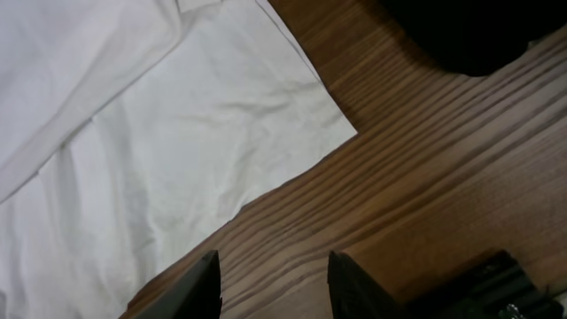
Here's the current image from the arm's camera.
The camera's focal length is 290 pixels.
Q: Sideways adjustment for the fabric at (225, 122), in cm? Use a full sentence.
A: The left-right offset of the fabric at (225, 122) with respect to the end effector is 5.1 centimeters to the left.
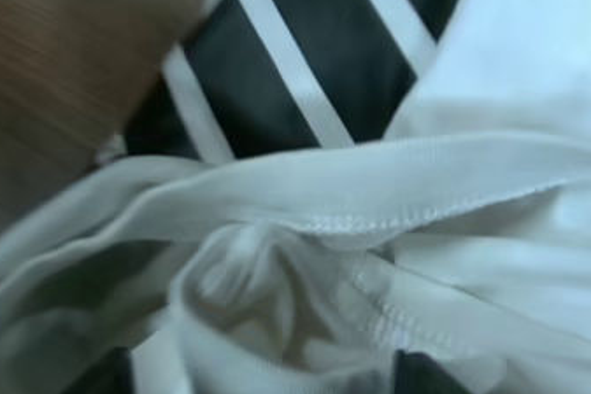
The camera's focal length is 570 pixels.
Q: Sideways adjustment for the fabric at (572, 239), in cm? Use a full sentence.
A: The left-right offset of the fabric at (572, 239) with respect to the end effector is 7.7 centimeters to the right.
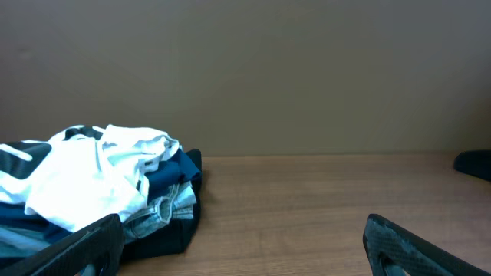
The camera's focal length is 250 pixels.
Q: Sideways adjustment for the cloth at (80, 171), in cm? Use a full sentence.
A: The left-right offset of the cloth at (80, 171) with respect to the end effector is 19.2 centimeters to the left.
